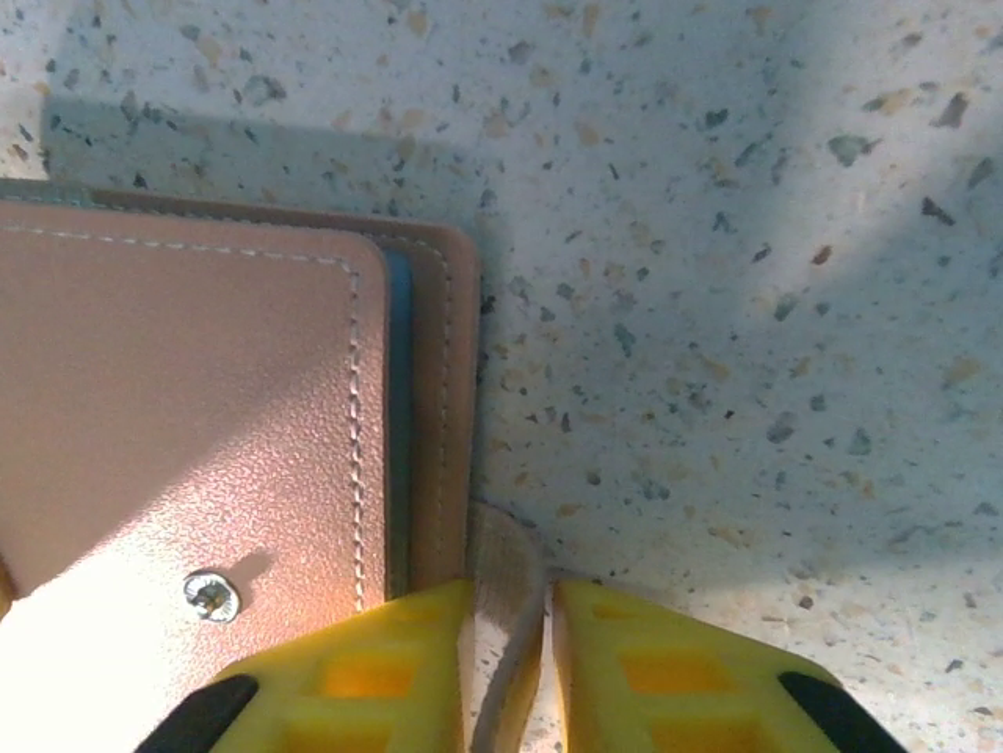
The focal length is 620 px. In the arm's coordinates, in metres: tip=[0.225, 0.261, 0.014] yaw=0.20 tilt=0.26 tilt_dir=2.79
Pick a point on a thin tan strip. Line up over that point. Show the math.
Thin tan strip: pixel (505, 565)
Spot straight below the gripper: (512, 610)
Offset right in the image ≈ -0.001 m
Offset up in the image ≈ 0.006 m
Image right, in the arm's axes = (cos(yaw), sin(yaw)) = (cos(0.20), sin(0.20)) = (0.980, 0.199)
Image up, in the arm's axes = (-sin(yaw), cos(yaw)) = (-0.199, 0.980)
Move = offset right × image right + offset up × image up = -0.001 × (0.980, 0.199) + 0.006 × (-0.199, 0.980) = (-0.002, 0.006) m
Target = tip + move = (0.225, 0.261) + (-0.002, 0.006) = (0.223, 0.267) m
Distance to move = √((-0.002)² + 0.006²) = 0.006 m
Lined up already (within 0.02 m)? 0.006 < 0.02, so yes
